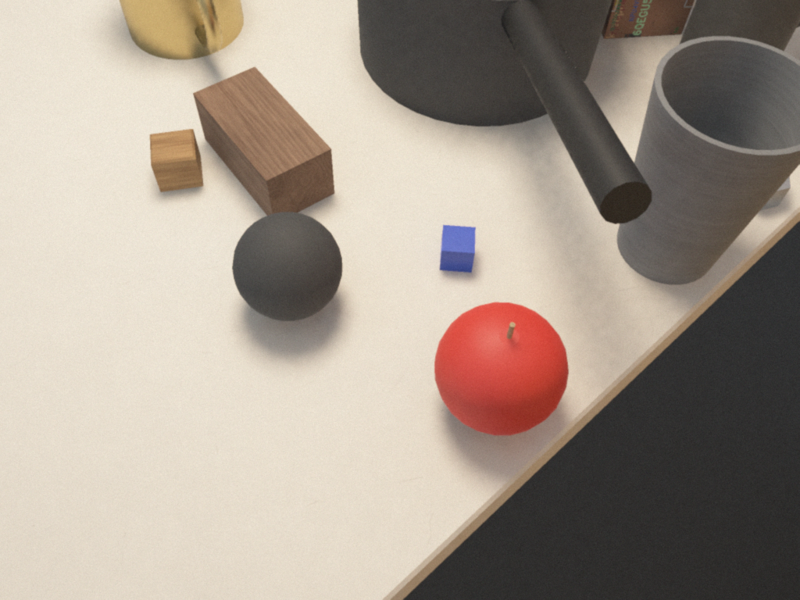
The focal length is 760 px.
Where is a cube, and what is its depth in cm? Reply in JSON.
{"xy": [176, 160], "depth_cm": 43.9}
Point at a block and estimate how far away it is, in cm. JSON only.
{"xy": [266, 143], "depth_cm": 43.1}
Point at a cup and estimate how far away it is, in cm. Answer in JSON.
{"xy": [703, 168], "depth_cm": 34.3}
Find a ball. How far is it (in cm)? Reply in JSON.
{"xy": [287, 266], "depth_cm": 36.6}
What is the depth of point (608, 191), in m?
0.303
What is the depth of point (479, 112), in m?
0.485
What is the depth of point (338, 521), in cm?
35.0
